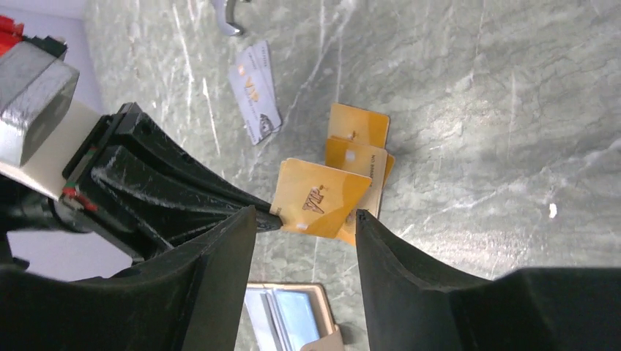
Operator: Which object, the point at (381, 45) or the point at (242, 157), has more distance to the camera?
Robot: The point at (242, 157)
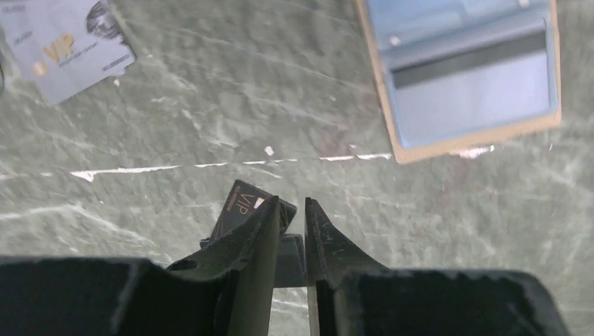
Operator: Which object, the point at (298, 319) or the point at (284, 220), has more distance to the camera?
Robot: The point at (298, 319)
